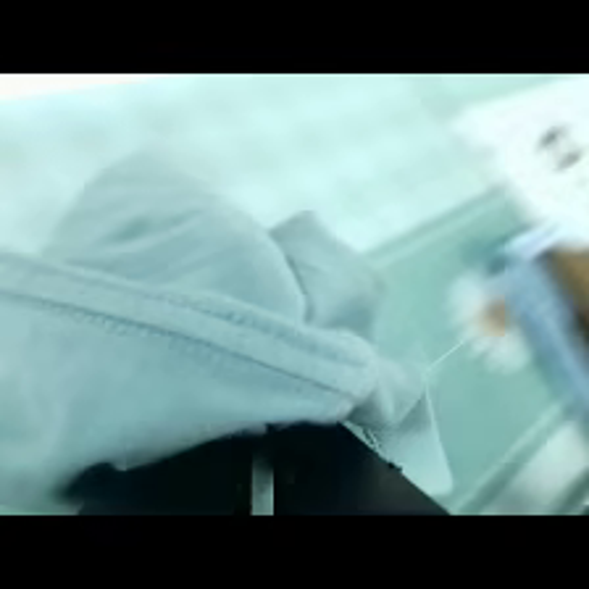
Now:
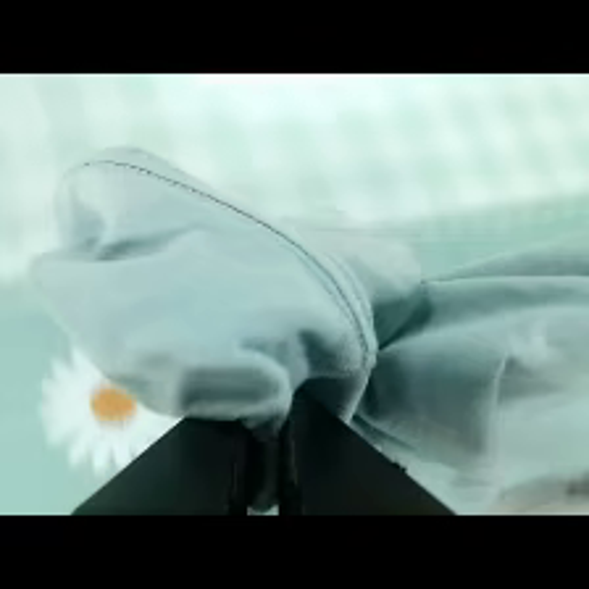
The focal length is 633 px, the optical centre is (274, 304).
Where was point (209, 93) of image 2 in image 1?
out of view
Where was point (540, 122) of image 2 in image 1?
[368, 130]
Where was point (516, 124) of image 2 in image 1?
[342, 139]
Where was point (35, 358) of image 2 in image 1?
out of view
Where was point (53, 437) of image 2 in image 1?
out of view
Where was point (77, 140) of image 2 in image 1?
out of view
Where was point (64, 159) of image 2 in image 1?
out of view
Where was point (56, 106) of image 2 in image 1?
out of view
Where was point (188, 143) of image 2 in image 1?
out of view
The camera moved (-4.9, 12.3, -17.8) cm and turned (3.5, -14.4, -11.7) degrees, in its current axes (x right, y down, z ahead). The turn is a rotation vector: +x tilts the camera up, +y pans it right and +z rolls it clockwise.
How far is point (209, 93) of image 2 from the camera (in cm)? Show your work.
In image 1: out of view, so can't triangulate
Estimated depth ≈ 67.0 cm
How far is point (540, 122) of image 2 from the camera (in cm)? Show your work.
In image 1: (368, 130)
Lens distortion: small
Without the rotation = (368, 130) rotated by (-3.5, 14.4, 11.7) degrees = (570, 200)
Shift in y = 200 − 122 = 78 px
Pixels from centre = 200 − 304 = -104 px
Depth = (focal length × move down − pixels from centre × move ahead) ÷ shift = (633 × 12.3 − (-104) × (-17.8)) ÷ 78 = (7785.9 − 1851.2) ÷ 78 = 5934.7 ÷ 78 = 76.1 cm
